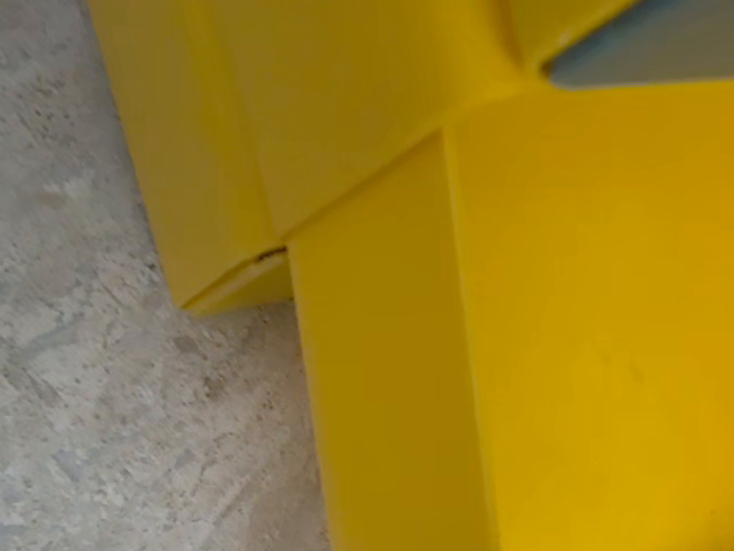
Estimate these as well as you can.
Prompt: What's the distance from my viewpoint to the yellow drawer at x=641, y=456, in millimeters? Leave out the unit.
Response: 203

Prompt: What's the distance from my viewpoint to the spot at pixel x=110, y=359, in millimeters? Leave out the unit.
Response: 210

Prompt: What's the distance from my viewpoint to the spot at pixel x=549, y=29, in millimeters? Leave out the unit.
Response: 84

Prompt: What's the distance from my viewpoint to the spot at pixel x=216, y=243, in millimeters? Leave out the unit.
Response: 172

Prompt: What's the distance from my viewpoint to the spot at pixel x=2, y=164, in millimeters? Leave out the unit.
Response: 210

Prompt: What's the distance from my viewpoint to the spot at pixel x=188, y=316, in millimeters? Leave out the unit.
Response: 222

